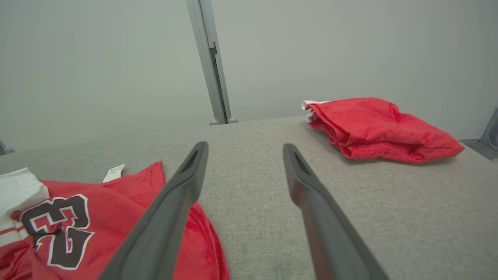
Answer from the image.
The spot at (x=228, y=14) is twenty-one centimetres above the table.
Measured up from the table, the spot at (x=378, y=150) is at two centimetres.
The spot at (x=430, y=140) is three centimetres above the table.
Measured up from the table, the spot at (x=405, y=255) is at zero centimetres.
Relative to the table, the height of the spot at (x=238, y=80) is two centimetres.
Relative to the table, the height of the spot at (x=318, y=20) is seventeen centimetres.
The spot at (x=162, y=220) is twelve centimetres above the table.
